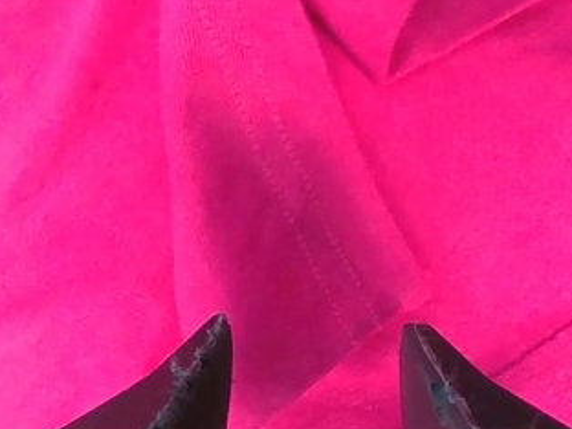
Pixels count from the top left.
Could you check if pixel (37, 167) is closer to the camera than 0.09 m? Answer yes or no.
No
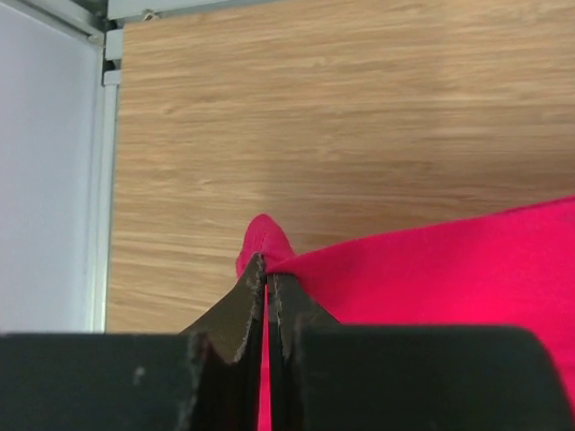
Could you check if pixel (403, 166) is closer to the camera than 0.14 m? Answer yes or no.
No
